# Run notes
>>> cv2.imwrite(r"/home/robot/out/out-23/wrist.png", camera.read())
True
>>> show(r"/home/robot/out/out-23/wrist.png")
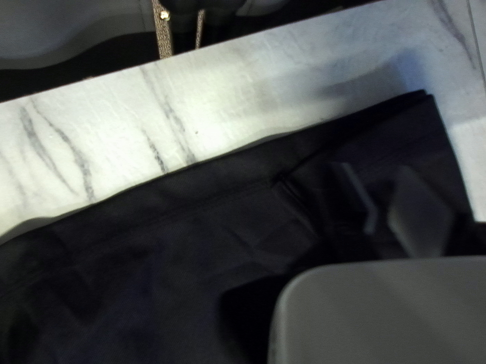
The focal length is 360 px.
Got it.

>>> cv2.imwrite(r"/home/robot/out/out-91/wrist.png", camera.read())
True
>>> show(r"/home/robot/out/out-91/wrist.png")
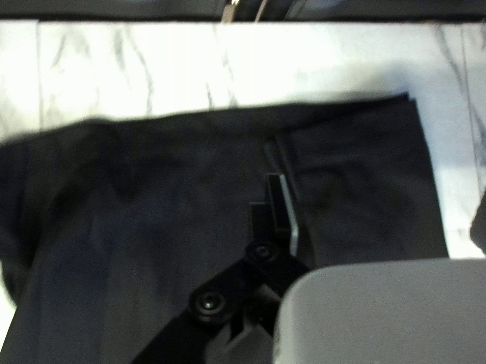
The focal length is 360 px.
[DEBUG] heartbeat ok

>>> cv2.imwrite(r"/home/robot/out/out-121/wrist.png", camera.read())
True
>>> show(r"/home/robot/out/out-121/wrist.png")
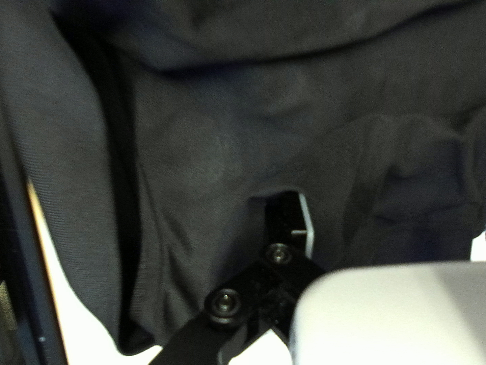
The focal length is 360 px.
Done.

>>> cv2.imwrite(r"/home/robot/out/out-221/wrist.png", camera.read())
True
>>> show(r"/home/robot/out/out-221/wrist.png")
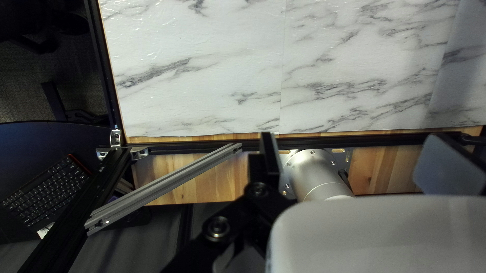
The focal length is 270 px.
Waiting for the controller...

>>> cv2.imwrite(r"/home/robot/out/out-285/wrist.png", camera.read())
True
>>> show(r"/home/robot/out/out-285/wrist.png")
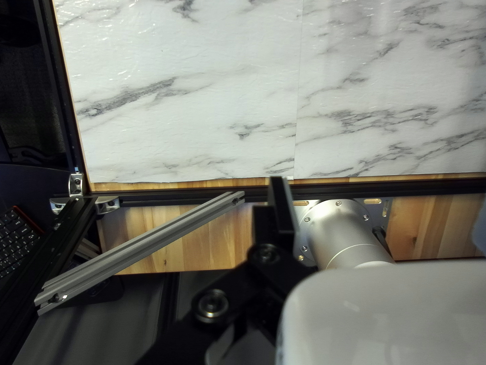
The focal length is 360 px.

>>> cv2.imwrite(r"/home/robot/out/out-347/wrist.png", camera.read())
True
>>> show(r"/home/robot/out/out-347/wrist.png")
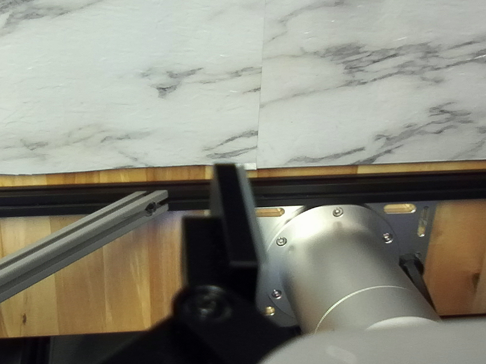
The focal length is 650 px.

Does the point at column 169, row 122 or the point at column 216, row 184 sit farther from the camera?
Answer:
the point at column 169, row 122
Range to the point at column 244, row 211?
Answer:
around 123 millimeters
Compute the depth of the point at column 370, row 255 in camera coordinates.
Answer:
around 511 millimeters
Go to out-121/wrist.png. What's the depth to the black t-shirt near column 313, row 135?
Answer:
around 183 millimeters
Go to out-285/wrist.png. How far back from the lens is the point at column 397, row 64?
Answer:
around 493 millimeters
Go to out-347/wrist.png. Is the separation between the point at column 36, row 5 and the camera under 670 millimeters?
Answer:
yep
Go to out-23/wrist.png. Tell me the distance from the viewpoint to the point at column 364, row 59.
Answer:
around 207 millimeters
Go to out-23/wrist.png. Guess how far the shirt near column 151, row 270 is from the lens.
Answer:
around 192 millimeters
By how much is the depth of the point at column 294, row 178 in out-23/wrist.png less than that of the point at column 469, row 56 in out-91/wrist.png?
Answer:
80 millimeters
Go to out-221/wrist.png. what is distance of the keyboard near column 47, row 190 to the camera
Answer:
around 766 millimeters
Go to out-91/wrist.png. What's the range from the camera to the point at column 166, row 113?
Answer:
around 232 millimeters
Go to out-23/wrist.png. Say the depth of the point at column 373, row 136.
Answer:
around 205 millimeters
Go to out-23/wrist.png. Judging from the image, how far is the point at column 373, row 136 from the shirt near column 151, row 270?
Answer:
around 145 millimeters
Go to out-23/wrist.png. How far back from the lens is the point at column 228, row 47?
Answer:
around 195 millimeters
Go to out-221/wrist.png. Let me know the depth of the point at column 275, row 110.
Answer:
around 530 millimeters
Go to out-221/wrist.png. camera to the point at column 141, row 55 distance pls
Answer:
around 468 millimeters
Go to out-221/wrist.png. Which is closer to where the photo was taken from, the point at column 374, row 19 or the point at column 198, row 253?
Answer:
the point at column 198, row 253
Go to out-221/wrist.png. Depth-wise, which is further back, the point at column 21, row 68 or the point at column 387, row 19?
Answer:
the point at column 21, row 68
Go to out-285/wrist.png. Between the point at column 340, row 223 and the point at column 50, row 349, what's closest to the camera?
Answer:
the point at column 340, row 223
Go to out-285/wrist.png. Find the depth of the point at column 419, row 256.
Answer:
around 633 millimeters
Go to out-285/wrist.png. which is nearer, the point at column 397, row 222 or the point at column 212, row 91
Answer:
the point at column 212, row 91
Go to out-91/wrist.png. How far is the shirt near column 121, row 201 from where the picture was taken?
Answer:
around 211 millimeters
